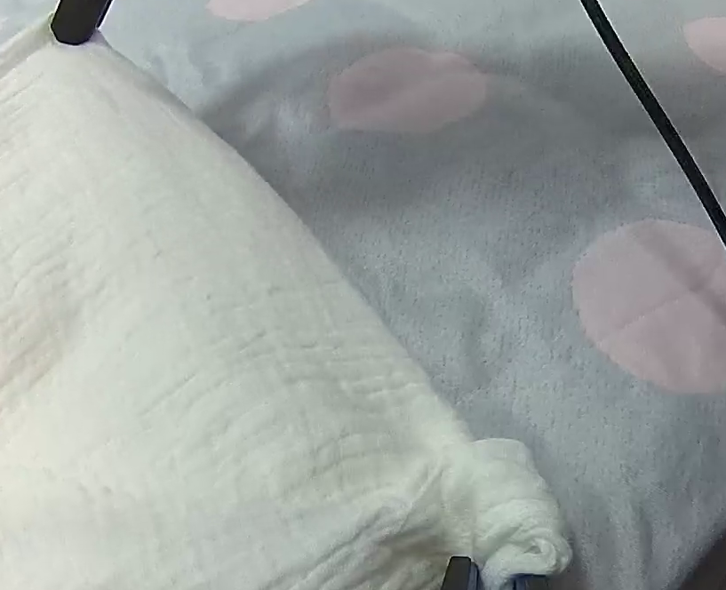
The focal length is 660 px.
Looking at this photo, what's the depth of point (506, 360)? Approx. 18.3 cm
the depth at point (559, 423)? Approx. 16.9 cm
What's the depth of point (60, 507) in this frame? Approx. 14.0 cm
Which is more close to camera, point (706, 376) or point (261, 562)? Point (261, 562)
